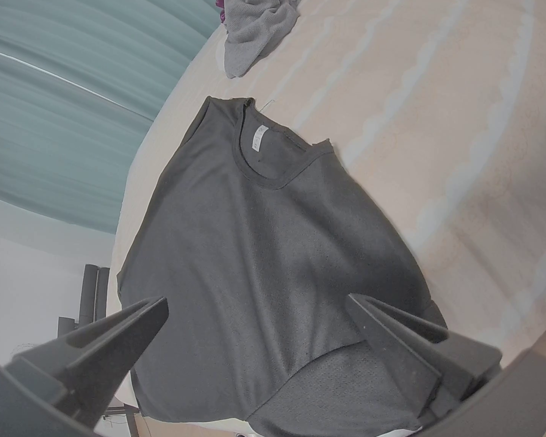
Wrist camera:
Question: What is the true 3D distance from the spot at (299, 84) to the spot at (269, 271), in centimetres?
Answer: 21.5

Question: is the camera less than 30 cm away from the spot at (335, 68)
Answer: Yes.

Question: How far off is the spot at (351, 143) from the spot at (335, 68), in centimetres?
Answer: 10.5

